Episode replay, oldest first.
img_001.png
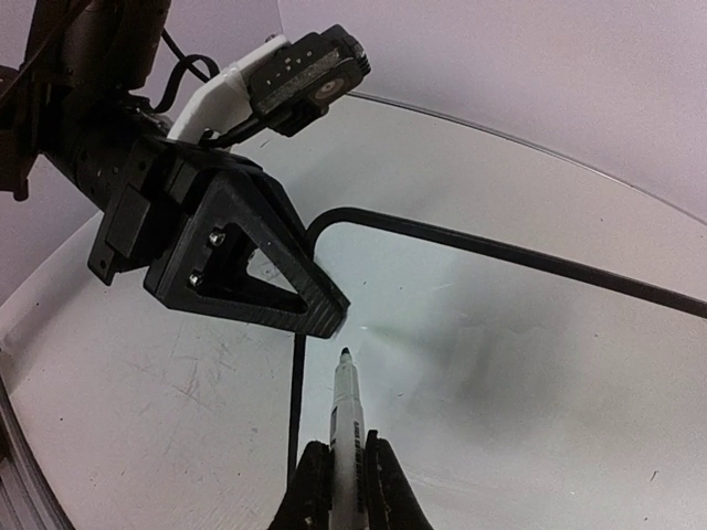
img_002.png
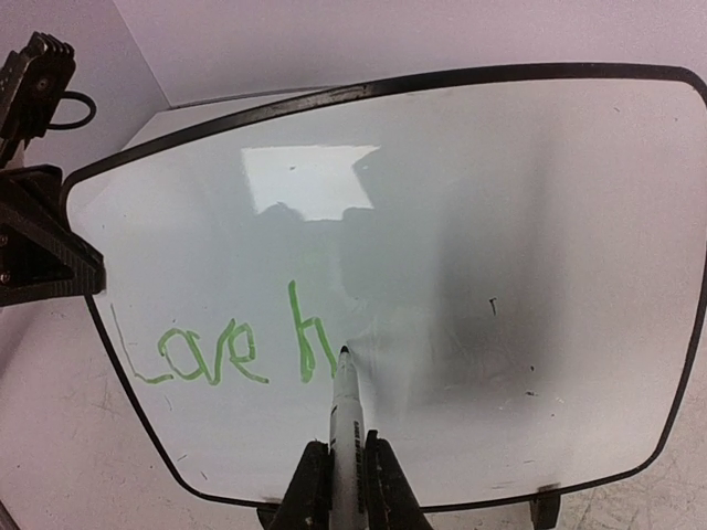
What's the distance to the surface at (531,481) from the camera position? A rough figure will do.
about 0.16m
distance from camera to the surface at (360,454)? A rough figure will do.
about 0.09m
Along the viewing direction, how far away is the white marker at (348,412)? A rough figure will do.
about 0.11m
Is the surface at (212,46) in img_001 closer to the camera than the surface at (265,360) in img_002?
no
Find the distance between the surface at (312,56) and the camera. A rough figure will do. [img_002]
about 0.56m
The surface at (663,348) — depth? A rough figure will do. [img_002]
about 0.13m
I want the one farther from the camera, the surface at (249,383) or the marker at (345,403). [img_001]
the surface at (249,383)
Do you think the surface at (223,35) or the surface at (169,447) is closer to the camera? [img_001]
the surface at (169,447)
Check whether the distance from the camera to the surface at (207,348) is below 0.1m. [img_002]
no
